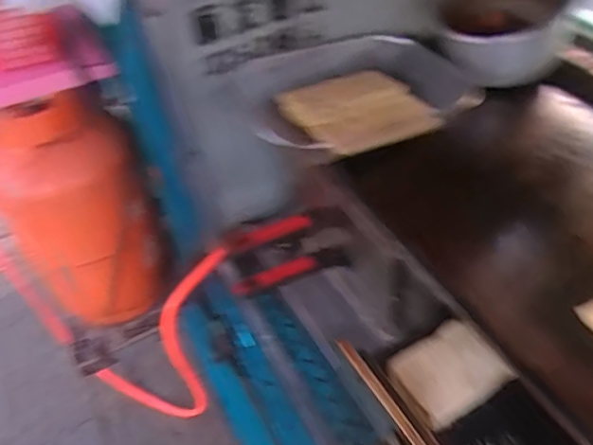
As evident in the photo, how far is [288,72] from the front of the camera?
3.188 ft

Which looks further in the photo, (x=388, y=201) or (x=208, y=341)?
(x=208, y=341)

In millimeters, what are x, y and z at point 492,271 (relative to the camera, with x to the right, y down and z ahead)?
(266, 66, 724)

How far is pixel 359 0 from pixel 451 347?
0.600m

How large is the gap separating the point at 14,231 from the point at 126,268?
9.35 inches

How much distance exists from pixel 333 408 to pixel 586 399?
0.449m

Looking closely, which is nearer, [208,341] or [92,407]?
[208,341]

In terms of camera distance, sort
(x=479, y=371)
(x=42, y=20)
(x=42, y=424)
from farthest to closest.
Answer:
(x=42, y=424) > (x=42, y=20) > (x=479, y=371)

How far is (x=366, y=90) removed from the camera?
35.67 inches

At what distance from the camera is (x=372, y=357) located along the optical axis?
0.696m

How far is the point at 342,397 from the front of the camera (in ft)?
2.998

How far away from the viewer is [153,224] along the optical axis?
4.210ft

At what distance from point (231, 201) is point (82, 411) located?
2.769ft

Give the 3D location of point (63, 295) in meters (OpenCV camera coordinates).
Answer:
(-0.545, 0.172, 1.249)

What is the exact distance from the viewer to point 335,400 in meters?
0.915

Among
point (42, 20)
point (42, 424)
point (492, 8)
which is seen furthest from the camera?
point (42, 424)

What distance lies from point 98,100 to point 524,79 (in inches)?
29.14

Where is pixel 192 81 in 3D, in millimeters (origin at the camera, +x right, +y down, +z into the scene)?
(-176, -239, 905)

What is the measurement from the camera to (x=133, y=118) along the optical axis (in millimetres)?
966

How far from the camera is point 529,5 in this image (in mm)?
1003

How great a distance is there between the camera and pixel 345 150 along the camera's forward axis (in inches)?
31.64

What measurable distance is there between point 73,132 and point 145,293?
45.0 cm
